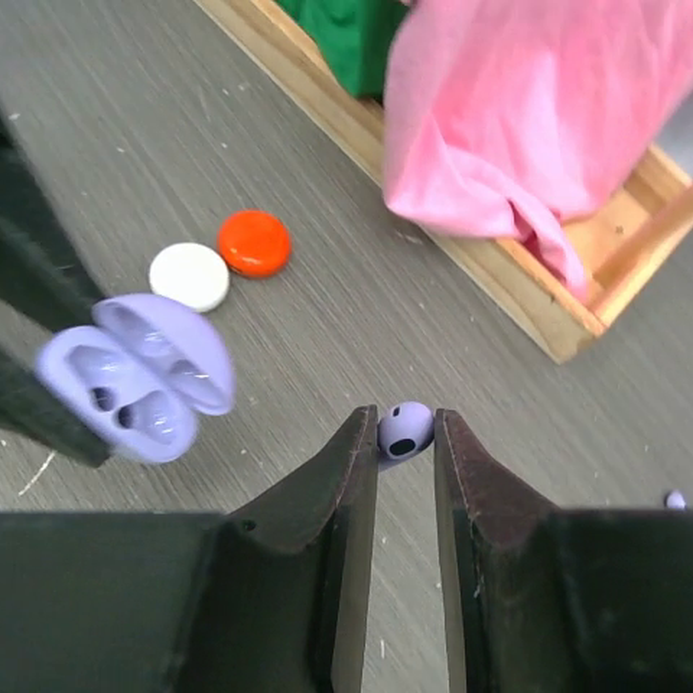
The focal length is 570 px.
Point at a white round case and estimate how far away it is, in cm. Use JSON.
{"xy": [189, 276], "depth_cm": 36.3}
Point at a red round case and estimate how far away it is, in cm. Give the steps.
Location: (253, 241)
Edge pixels: (217, 243), (290, 243)
Apparent size = 290 - 217 = 73 px
True size: about 4.9 cm
Depth = focal length * true size / apparent size = 570 * 4.9 / 73 = 38.3 cm
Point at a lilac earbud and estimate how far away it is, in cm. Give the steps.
Location: (404, 429)
Edge pixels: (402, 403), (408, 458)
Apparent size = sqrt((408 - 402)^2 + (458 - 403)^2) = 55 px
True size: about 1.3 cm
Depth = focal length * true size / apparent size = 570 * 1.3 / 55 = 13.5 cm
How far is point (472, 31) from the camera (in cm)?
37.0
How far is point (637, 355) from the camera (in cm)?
49.3
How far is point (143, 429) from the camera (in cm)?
16.6
